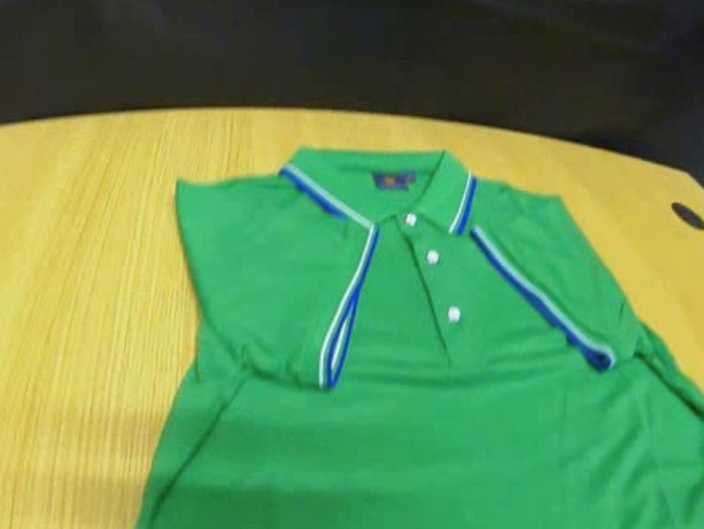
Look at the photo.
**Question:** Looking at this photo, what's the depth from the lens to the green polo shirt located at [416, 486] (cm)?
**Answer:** 22.0 centimeters, roughly.

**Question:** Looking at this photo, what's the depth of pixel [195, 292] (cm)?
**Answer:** 30.4 centimeters, roughly.

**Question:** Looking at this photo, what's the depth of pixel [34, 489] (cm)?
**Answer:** 18.4 centimeters, roughly.

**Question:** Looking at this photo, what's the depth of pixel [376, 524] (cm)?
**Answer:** 20.1 centimeters, roughly.

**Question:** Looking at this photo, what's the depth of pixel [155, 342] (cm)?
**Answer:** 26.9 centimeters, roughly.

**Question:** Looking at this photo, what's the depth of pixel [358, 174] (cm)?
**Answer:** 44.3 centimeters, roughly.

